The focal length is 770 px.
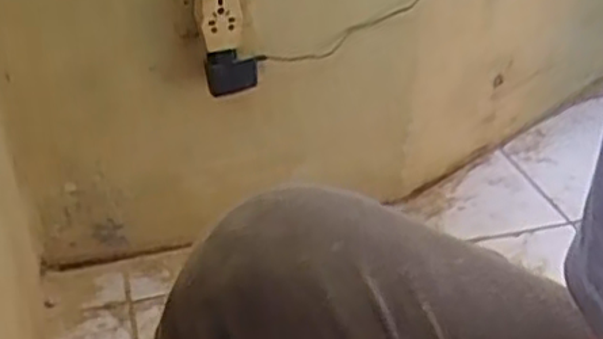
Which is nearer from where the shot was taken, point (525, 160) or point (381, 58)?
point (381, 58)

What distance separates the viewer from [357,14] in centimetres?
96.7

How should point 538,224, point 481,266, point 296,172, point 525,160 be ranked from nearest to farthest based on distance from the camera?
point 481,266, point 296,172, point 538,224, point 525,160

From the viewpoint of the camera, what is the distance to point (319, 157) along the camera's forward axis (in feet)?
3.308

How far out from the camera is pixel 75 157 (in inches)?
34.12

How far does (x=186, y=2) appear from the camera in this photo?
34.82 inches

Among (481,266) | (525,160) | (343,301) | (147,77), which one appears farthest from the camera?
(525,160)

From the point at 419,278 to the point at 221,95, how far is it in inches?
21.34

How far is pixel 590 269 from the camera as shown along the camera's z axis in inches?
13.60

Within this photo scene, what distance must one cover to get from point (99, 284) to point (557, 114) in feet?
2.833

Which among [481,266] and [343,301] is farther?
[481,266]

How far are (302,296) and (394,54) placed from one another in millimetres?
707

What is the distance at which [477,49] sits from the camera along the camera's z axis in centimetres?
114.3

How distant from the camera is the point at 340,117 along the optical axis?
3.283 ft

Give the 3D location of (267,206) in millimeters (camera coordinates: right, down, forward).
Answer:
(-17, 19, 380)

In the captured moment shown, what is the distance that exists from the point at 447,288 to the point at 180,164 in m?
0.586

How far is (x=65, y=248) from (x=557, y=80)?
2.890 ft

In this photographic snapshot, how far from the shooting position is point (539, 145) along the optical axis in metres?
1.322

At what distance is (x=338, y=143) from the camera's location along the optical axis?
1016mm

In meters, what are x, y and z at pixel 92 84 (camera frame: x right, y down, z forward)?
(-0.225, -0.091, 0.811)

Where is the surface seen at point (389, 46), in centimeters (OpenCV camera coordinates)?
(11.4, -16.0, 101.2)

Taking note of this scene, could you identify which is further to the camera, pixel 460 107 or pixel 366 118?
pixel 460 107

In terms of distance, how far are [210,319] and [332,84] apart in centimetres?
63.8
